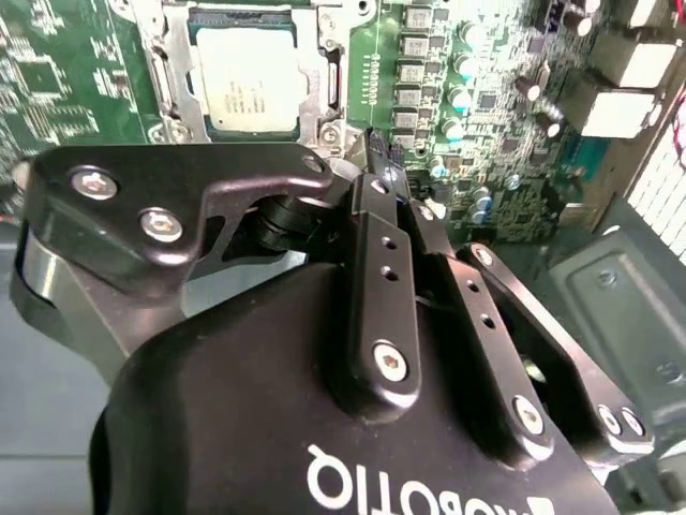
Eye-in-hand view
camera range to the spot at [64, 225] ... 68 mm.
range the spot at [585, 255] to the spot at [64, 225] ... 191 mm.
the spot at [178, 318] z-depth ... 75 mm.
